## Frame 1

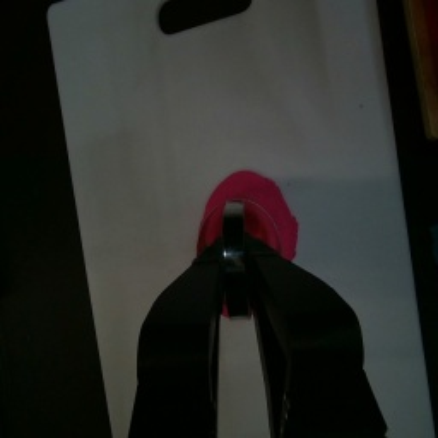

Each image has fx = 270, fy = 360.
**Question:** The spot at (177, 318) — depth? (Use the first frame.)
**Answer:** 7.6 cm.

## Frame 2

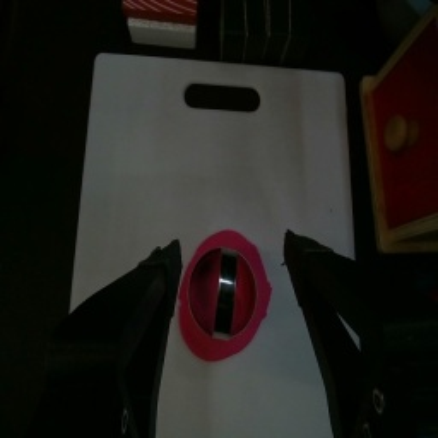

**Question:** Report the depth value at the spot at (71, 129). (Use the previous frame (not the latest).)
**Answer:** It's roughly 23.4 cm from the lens.

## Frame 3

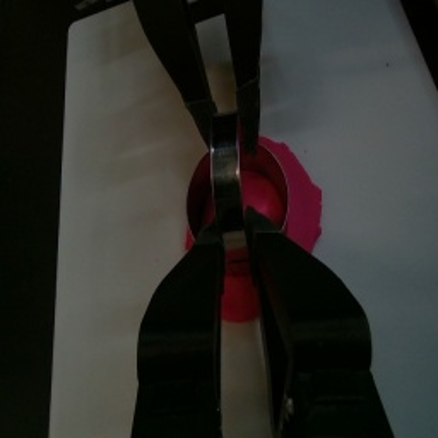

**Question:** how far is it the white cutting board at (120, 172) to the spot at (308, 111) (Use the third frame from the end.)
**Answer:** Roughly 16.6 cm in a straight line.

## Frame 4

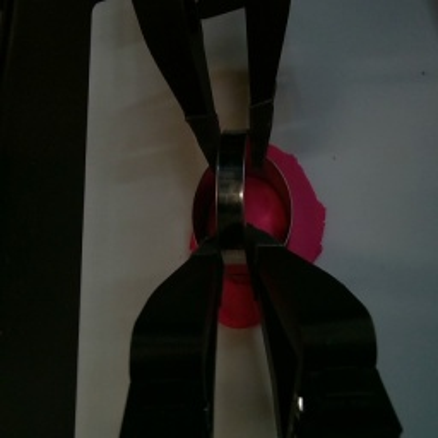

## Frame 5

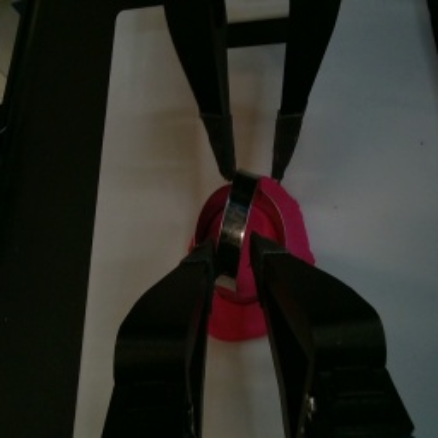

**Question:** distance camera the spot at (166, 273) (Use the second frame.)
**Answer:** Close to 11.6 cm.

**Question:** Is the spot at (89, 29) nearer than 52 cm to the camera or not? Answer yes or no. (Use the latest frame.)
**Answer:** yes

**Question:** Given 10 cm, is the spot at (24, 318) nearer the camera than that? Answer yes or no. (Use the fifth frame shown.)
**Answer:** no

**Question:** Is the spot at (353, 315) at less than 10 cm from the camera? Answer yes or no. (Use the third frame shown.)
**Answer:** yes

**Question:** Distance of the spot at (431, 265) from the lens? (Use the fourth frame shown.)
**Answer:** Roughly 15.0 cm from the viewpoint.

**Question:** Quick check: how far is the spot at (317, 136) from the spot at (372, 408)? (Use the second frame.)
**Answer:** I'd say 24.3 cm.

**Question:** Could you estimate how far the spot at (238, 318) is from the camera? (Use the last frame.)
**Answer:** Estimated at 16.7 cm.

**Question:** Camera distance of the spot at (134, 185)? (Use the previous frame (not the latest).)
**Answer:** Roughly 18.2 cm from the viewpoint.

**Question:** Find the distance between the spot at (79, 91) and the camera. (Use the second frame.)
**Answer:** Somewhere near 27.6 cm.

